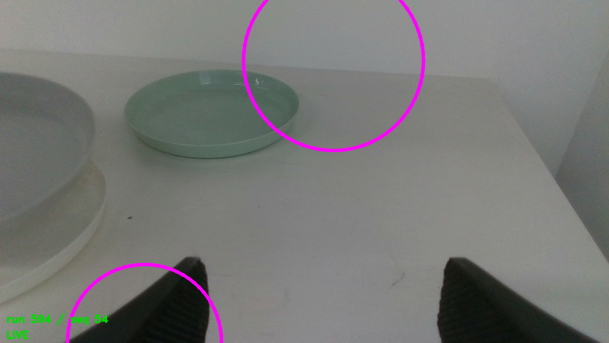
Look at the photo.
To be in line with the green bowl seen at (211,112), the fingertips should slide 11.3 cm left.
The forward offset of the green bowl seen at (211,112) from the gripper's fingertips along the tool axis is 37.8 cm.
